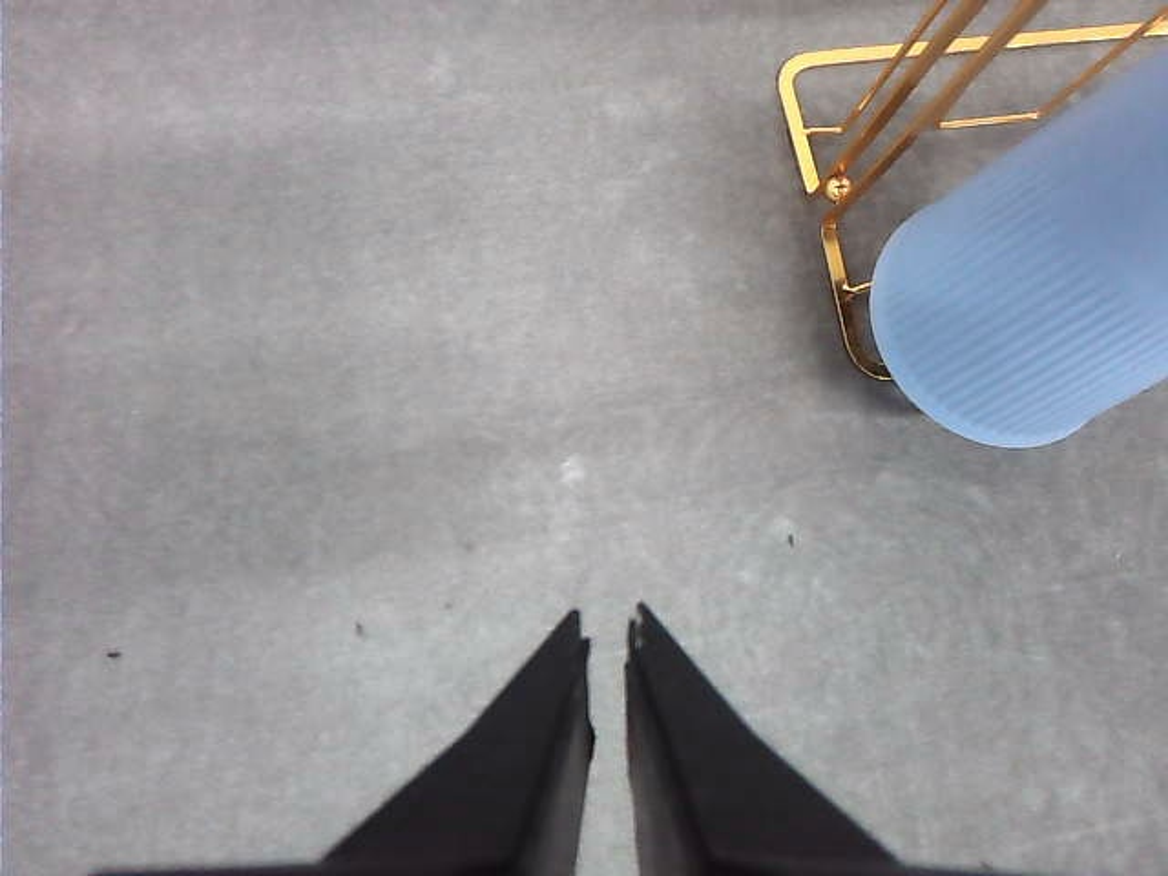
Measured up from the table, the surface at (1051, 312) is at 3.8 inches.
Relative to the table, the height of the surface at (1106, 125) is 5.0 inches.
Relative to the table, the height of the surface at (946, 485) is 0.0 inches.
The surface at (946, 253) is 3.0 inches above the table.
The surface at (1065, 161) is 4.5 inches above the table.
